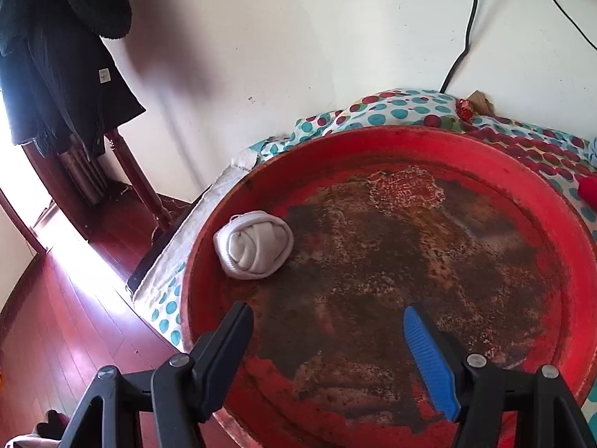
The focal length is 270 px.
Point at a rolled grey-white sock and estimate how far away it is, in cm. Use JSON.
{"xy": [253, 245], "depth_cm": 18.7}
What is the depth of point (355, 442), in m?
0.121
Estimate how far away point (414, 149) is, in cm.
28.9
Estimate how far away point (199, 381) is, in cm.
6.3
